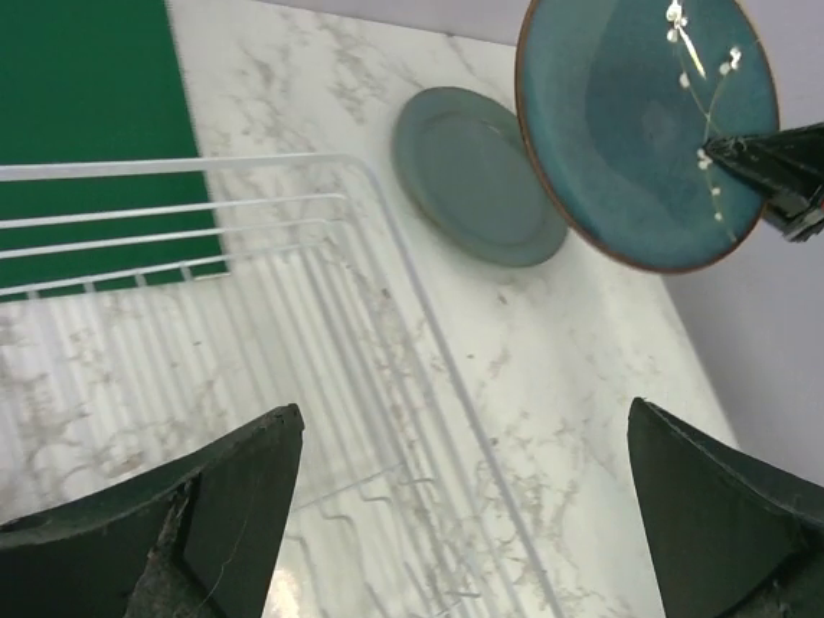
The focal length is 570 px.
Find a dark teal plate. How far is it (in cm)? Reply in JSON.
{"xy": [463, 166], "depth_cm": 60.5}
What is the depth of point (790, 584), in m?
0.070
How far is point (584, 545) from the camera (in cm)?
52.6
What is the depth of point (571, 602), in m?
0.496
